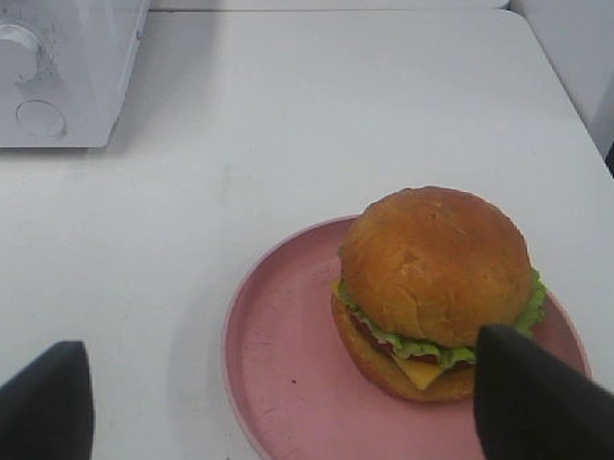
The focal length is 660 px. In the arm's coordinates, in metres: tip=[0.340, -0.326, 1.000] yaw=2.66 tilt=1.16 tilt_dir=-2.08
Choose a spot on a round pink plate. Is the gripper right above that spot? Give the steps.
Round pink plate: pixel (288, 419)
Going straight down, the gripper lands: below the picture
Gap right in the picture ≈ 0.024 m
Gap up in the picture ≈ 0.127 m
Picture right, in the arm's axes = (cos(yaw), sin(yaw)) = (cos(2.66), sin(2.66)) = (-0.886, 0.463)
Picture up, in the arm's axes = (-sin(yaw), cos(yaw)) = (-0.463, -0.886)
Move = gap right × picture right + gap up × picture up = 0.024 × (-0.886, 0.463) + 0.127 × (-0.463, -0.886) = (-0.080, -0.101) m
Goal = tip + move = (0.340, -0.326) + (-0.080, -0.101) = (0.260, -0.427) m
Distance to move = √((-0.080)² + (-0.101)²) = 0.129 m
Lined up (within 0.02 m)? 0.129 ≥ 0.02, so no
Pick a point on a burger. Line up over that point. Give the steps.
Burger: pixel (433, 289)
Going straight down, the gripper lands: below the picture
Gap right in the picture ≈ 0.089 m
Gap up in the picture ≈ 0.151 m
Picture right, in the arm's axes = (cos(yaw), sin(yaw)) = (cos(2.66), sin(2.66)) = (-0.886, 0.463)
Picture up, in the arm's axes = (-sin(yaw), cos(yaw)) = (-0.463, -0.886)
Move = gap right × picture right + gap up × picture up = 0.089 × (-0.886, 0.463) + 0.151 × (-0.463, -0.886) = (-0.149, -0.093) m
Goal = tip + move = (0.340, -0.326) + (-0.149, -0.093) = (0.191, -0.419) m
Distance to move = √((-0.149)² + (-0.093)²) = 0.176 m
Lined up to begin with (within 0.02 m)? 0.176 ≥ 0.02, so no
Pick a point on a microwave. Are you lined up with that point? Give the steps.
Microwave: pixel (13, 21)
Going straight down, the gripper lands: below the picture
Gap right in the picture ≈ -0.163 m
Gap up in the picture ≈ 0.347 m
Picture right, in the arm's axes = (cos(yaw), sin(yaw)) = (cos(2.66), sin(2.66)) = (-0.886, 0.463)
Picture up, in the arm's axes = (-sin(yaw), cos(yaw)) = (-0.463, -0.886)
Move = gap right × picture right + gap up × picture up = -0.163 × (-0.886, 0.463) + 0.347 × (-0.463, -0.886) = (-0.016, -0.383) m
Goal = tip + move = (0.340, -0.326) + (-0.016, -0.383) = (0.324, -0.709) m
Distance to move = √((-0.016)² + (-0.383)²) = 0.383 m
Lined up (within 0.02 m)? 0.383 ≥ 0.02, so no
